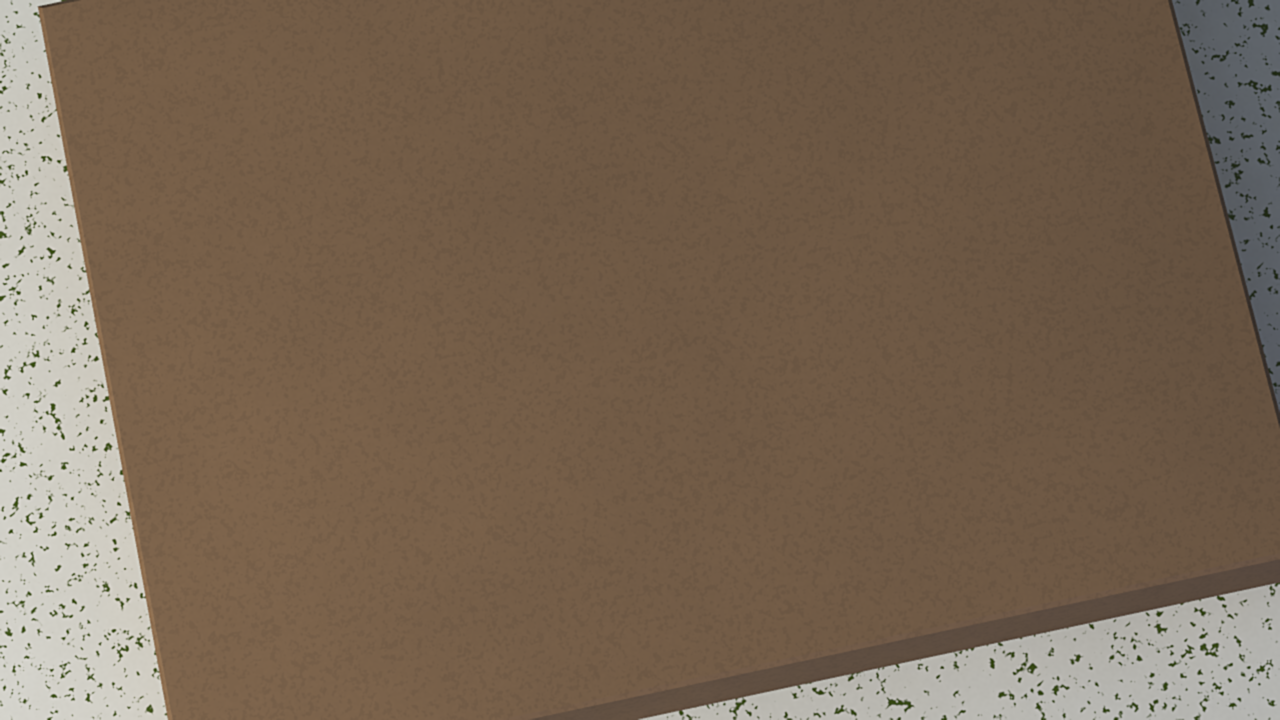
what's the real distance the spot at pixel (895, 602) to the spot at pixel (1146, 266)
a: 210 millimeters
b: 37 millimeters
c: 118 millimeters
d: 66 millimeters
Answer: d
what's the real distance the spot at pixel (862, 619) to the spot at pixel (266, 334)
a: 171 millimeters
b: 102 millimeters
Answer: b
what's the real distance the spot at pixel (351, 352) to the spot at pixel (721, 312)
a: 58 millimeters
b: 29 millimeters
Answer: a
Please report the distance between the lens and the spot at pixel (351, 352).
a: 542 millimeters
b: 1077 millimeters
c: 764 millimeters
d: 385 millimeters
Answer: a
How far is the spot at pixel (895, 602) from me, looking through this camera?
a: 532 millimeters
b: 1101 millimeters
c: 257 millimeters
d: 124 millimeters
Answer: a
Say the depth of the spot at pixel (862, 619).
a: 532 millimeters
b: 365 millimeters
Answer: a
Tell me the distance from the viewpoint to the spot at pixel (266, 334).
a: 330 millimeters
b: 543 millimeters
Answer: b
